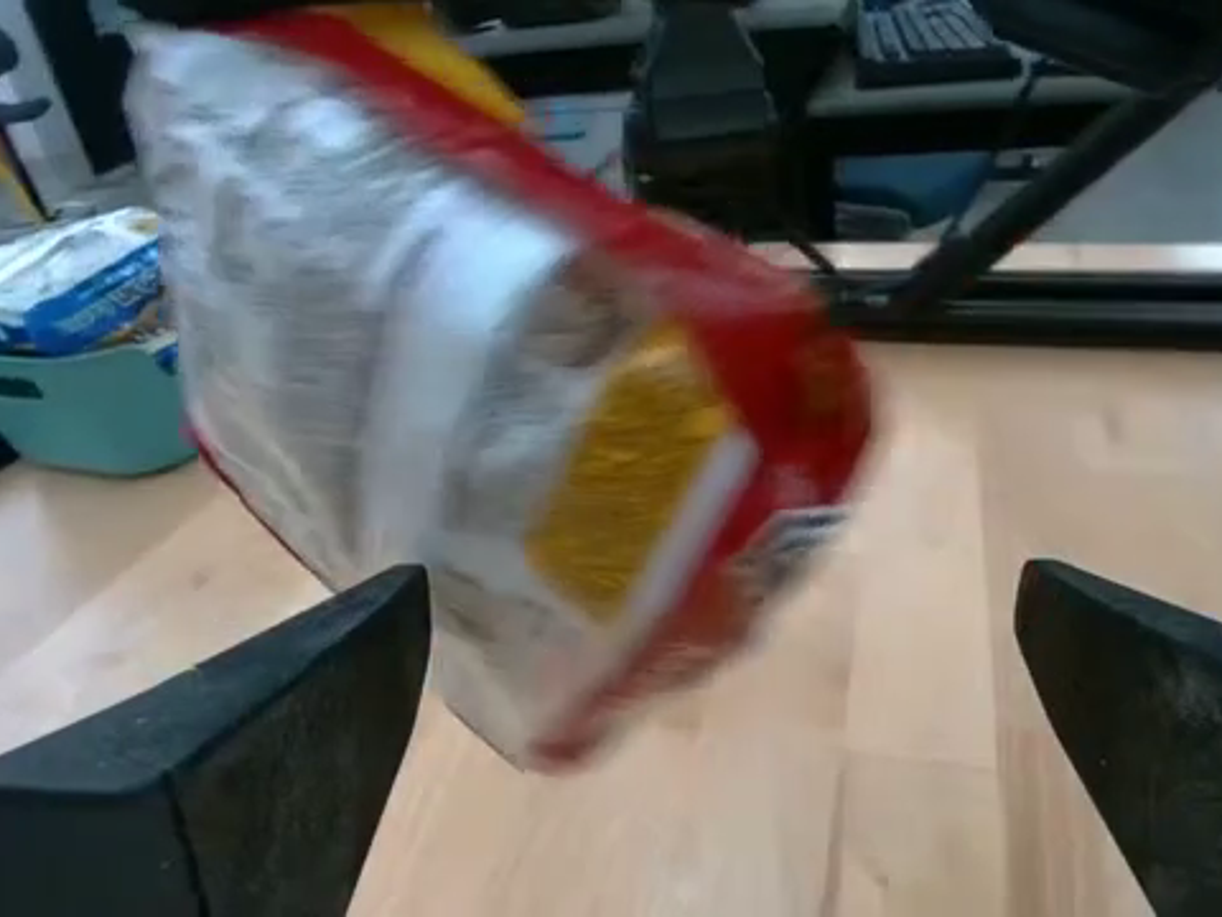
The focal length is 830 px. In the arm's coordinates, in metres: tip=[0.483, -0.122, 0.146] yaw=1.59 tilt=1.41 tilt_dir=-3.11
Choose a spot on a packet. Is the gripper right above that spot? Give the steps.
Packet: at (469, 383)
Where the gripper would land: (729, 610)
Gap right in the picture ≈ -0.026 m
Gap up in the picture ≈ -0.007 m (as if seen from straight overhead; perspective puts the point's pixel above the landing spot)
Picture right, in the arm's axes = (cos(yaw), sin(yaw)) = (cos(1.59), sin(1.59)) = (-0.019, 1.000)
Picture up, in the arm's axes = (-sin(yaw), cos(yaw)) = (-1.000, -0.019)
Move = gap right · picture right + gap up · picture up = -0.026 · (-0.019, 1.000) + (-0.007) · (-1.000, -0.019) = (0.007, -0.026) m
Goal = tip + move = (0.483, -0.122) + (0.007, -0.026) = (0.490, -0.148) m
Length of the move = √(0.007² + (-0.026)²) = 0.027 m
Lined up (within 0.02 m)? 0.027 ≥ 0.02, so no
